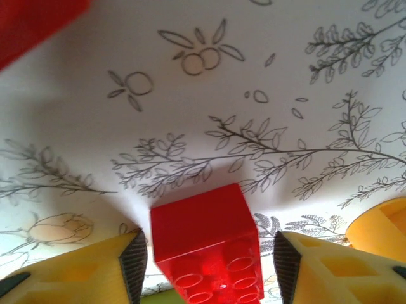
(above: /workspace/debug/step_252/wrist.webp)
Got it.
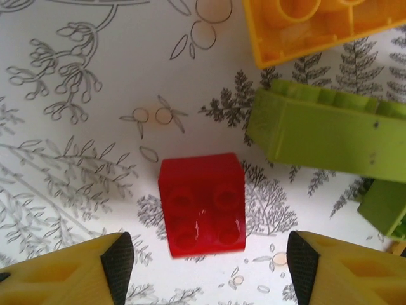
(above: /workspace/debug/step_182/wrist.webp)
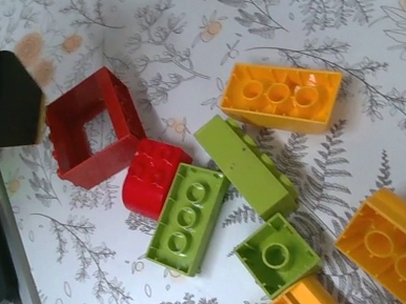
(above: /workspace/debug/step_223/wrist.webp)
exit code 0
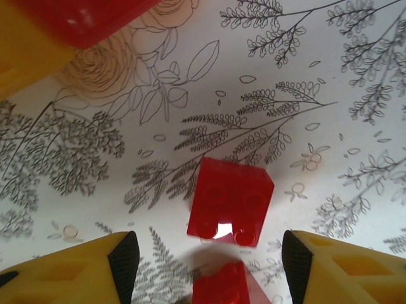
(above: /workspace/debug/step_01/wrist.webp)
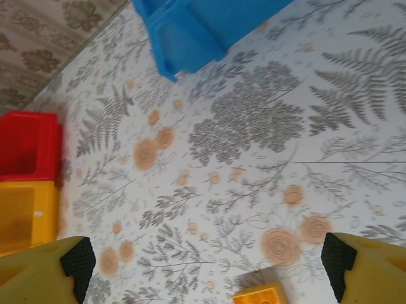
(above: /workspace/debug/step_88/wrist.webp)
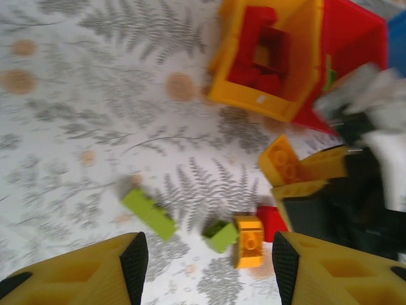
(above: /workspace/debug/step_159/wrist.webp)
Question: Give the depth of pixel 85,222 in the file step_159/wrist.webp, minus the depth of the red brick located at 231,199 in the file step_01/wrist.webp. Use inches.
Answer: 6.2 in

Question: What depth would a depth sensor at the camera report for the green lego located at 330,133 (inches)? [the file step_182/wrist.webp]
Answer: about 2.8 in

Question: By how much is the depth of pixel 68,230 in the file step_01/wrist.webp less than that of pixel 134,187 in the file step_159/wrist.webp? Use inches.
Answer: 6.0 in

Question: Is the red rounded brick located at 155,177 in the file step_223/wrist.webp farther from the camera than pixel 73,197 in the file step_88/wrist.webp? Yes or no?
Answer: no

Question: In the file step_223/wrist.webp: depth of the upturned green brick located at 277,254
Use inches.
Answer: about 8.6 in

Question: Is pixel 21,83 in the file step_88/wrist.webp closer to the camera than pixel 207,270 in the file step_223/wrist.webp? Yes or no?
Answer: no

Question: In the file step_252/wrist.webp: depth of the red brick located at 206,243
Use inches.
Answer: about 2.9 in

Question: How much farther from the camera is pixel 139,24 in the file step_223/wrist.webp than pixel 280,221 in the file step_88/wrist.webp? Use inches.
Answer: 3.1 in

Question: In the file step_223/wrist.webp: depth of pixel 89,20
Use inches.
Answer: about 14.3 in

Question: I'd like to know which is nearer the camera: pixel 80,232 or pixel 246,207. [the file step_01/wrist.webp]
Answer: pixel 246,207

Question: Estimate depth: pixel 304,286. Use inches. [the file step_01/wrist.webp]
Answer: about 2.9 in

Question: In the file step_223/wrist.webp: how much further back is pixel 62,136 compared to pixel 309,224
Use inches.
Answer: about 2.6 in

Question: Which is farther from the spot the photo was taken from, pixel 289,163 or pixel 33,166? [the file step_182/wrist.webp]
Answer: pixel 33,166

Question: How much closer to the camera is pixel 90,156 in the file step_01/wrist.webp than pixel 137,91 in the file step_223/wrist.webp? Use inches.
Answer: 7.6 in

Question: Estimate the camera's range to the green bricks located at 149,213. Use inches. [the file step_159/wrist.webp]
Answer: about 10.0 in

